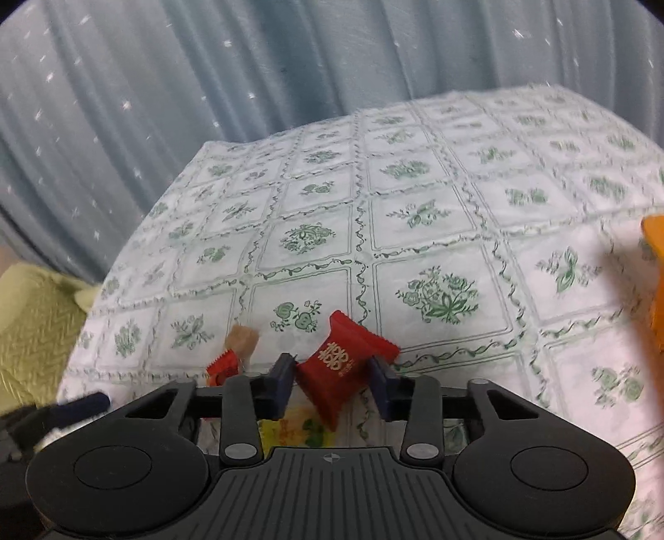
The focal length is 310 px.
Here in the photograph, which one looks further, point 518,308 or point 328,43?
point 328,43

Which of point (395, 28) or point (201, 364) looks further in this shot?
point (395, 28)

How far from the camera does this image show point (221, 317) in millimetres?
252

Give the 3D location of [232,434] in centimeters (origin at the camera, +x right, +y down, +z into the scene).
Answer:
(-2.2, 3.3, 6.3)

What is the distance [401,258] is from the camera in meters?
0.23

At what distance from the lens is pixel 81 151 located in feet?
1.84

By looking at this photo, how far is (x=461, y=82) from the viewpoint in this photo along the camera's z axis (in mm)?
500

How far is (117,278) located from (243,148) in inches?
13.66

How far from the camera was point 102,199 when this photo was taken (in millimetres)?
721

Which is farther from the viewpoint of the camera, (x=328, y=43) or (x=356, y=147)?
(x=328, y=43)

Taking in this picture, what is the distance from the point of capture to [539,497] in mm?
37

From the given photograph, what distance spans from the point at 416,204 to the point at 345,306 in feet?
0.40

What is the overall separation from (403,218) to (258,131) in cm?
48.9

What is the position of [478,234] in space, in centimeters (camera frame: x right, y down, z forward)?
(11.5, -4.1, 21.9)

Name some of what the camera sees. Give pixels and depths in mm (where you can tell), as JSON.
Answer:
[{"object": "red snack packet", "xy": [338, 366], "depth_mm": 141}, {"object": "red twist-wrapped candy", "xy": [224, 364], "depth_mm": 204}, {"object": "yellow candy", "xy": [299, 430], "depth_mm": 162}, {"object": "orange tray", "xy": [655, 229]}]

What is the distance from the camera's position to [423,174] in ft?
0.97

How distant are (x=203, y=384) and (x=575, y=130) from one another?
507 millimetres

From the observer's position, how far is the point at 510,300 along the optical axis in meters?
0.18
